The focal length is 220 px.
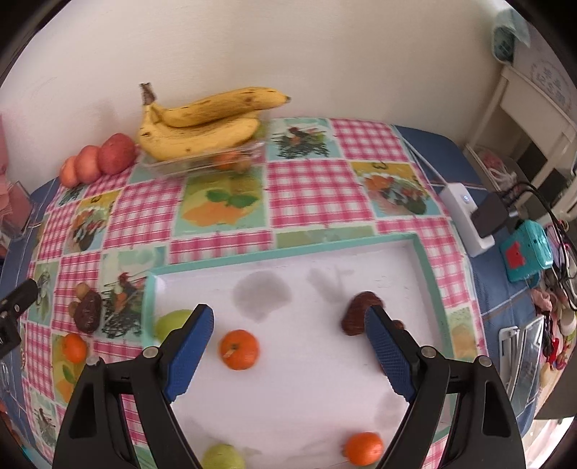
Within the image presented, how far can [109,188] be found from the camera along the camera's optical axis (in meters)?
0.288

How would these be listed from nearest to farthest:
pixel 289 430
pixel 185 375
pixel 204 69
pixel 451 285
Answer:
1. pixel 185 375
2. pixel 289 430
3. pixel 451 285
4. pixel 204 69

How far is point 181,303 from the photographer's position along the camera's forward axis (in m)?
0.206

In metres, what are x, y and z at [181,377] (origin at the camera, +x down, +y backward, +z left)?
(0.050, -0.068, 0.041)

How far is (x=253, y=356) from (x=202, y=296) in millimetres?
83

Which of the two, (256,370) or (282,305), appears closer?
(256,370)

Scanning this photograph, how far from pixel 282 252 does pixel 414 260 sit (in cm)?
14.8

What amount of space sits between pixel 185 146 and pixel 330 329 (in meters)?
0.264

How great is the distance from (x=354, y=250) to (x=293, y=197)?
9.7 cm

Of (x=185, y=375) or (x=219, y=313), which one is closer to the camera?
(x=185, y=375)

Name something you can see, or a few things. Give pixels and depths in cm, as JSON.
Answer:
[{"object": "glossy orange tangerine", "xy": [239, 349], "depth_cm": 16.4}, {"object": "pale green round fruit", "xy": [170, 322], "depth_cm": 16.4}]

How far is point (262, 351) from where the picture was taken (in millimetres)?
188

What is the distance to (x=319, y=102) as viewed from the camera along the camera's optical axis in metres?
0.339

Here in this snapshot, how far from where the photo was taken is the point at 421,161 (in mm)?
322

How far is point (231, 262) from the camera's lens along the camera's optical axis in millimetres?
209

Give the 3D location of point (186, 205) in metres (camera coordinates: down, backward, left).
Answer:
(-0.055, -0.261, 0.130)

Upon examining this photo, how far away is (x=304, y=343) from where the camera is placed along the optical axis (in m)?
0.192

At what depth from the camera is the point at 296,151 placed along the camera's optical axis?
317mm
